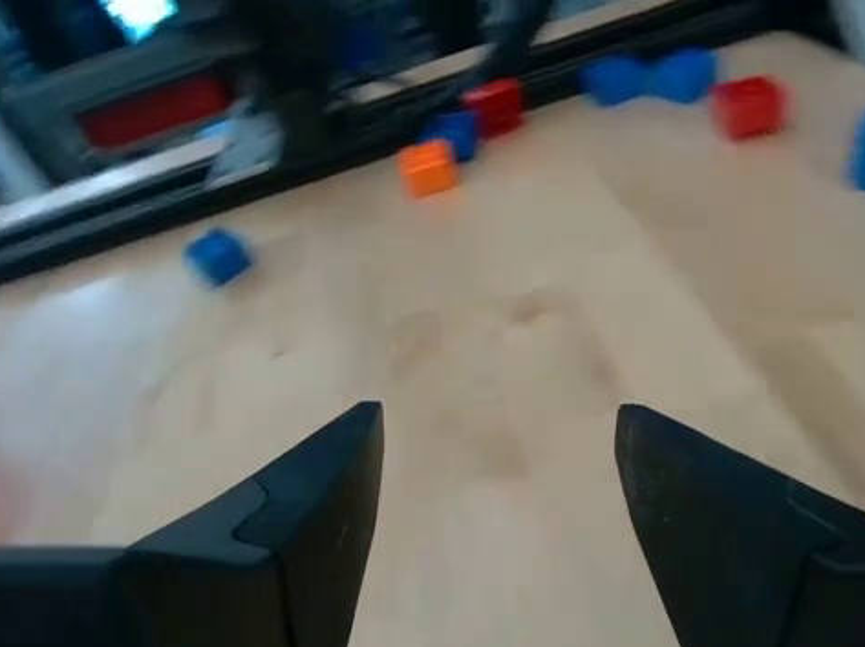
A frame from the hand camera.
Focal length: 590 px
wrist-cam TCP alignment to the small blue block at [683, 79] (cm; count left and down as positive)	(-14, -8)
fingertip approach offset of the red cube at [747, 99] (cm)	26
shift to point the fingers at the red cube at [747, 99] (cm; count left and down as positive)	(-16, -7)
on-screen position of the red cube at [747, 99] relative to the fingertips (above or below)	above
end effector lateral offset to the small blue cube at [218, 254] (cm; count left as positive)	+16
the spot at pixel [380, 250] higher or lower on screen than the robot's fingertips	higher
